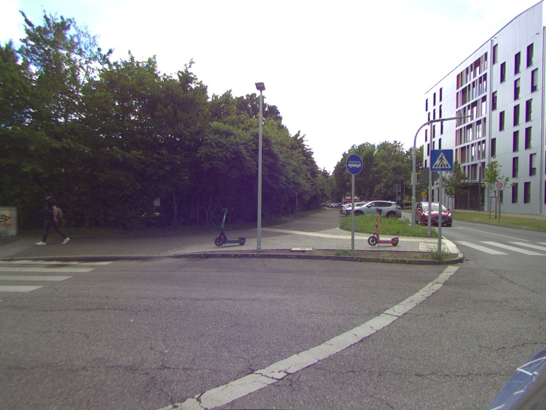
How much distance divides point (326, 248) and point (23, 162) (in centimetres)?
1080

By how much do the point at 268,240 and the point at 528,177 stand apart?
1457 inches

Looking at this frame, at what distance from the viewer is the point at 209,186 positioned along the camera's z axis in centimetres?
1742

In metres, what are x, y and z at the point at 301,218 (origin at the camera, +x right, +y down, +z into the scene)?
(2.06, 0.97, 24.74)

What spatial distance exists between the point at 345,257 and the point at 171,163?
911cm

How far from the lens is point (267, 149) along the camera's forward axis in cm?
1772

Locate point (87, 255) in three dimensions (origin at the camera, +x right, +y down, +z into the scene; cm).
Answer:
(-547, 142, 973)

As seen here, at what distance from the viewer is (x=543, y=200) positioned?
35.1m

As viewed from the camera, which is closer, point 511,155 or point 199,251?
point 199,251

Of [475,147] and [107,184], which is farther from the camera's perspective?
[475,147]

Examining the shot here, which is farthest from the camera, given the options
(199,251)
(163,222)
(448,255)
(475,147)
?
(475,147)

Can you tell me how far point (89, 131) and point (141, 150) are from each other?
284 centimetres

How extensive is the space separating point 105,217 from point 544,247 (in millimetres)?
18033

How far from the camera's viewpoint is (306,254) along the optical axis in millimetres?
9897

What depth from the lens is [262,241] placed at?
12.6 metres

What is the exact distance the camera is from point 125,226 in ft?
53.3

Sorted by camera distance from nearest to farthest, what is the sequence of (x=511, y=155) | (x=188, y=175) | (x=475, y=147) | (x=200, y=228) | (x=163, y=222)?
(x=200, y=228), (x=163, y=222), (x=188, y=175), (x=511, y=155), (x=475, y=147)

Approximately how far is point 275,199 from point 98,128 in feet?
42.3

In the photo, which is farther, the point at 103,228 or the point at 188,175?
the point at 188,175

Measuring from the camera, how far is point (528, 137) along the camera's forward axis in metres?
37.5

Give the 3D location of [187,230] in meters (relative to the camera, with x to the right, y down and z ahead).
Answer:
(-4.05, 1.17, 15.84)

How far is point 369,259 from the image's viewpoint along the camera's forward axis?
9.43m

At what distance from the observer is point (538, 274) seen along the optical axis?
7.52 meters
